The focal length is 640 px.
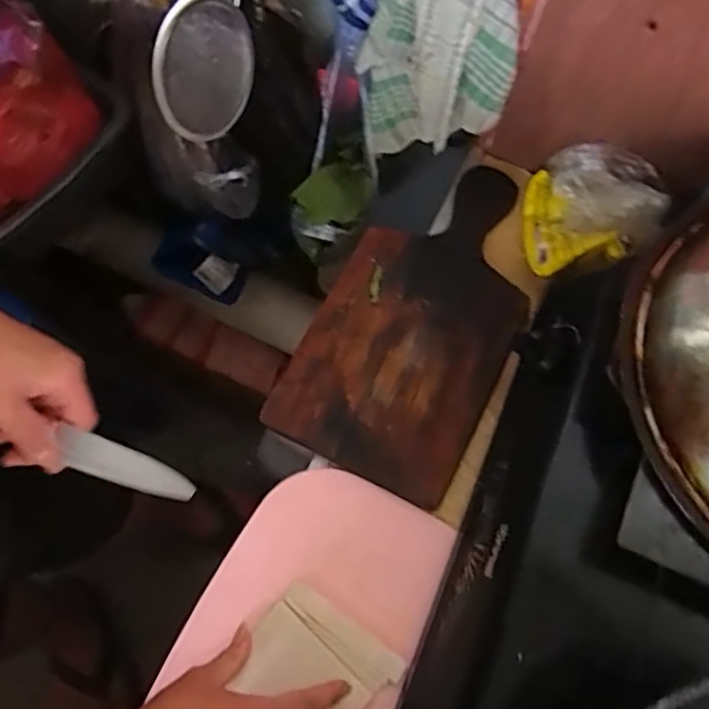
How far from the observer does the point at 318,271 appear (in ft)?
3.893

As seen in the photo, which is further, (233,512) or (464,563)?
(233,512)

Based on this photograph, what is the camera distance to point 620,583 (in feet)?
1.640

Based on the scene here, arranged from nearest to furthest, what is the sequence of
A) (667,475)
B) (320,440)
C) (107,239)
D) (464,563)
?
(667,475) → (464,563) → (320,440) → (107,239)

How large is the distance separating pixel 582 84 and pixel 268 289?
27.68 inches

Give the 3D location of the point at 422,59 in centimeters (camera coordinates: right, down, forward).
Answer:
(5.9, -25.6, 56.0)

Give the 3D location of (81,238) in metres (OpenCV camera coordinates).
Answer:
(-0.526, -0.223, 1.243)

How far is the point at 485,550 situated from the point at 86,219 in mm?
1039

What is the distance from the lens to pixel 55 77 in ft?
2.874

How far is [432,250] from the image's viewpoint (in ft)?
2.090

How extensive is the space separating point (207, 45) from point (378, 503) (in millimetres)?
562

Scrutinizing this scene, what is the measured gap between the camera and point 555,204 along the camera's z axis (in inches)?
25.19

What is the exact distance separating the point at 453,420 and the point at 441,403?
19 mm

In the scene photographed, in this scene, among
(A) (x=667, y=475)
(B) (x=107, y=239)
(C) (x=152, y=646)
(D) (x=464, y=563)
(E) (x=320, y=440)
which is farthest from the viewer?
(B) (x=107, y=239)

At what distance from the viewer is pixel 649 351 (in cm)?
45.8

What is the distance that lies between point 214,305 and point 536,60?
0.760 m

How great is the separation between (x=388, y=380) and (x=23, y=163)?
56.5 centimetres

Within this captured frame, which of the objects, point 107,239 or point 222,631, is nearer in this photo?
point 222,631

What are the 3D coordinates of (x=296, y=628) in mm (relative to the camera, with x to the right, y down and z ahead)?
(-47, 220, 519)

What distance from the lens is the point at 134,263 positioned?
1248mm

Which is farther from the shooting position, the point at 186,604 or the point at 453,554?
the point at 186,604

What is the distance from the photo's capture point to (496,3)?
1.773 feet

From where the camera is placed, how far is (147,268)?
4.099ft
